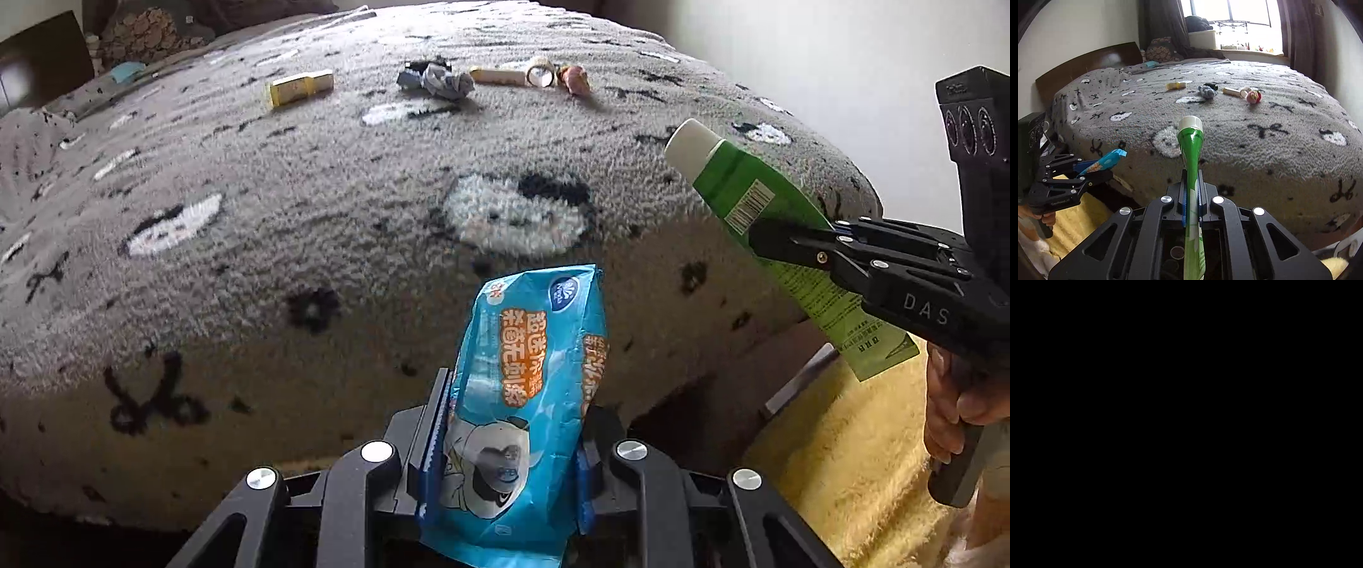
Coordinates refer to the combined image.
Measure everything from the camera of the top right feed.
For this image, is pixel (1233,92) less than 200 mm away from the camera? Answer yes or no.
No
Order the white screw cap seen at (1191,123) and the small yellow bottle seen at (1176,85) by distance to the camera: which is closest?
The white screw cap
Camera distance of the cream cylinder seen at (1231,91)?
388 mm
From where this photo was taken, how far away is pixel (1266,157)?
179 mm
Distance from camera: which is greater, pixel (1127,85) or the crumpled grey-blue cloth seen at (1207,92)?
Pixel (1127,85)
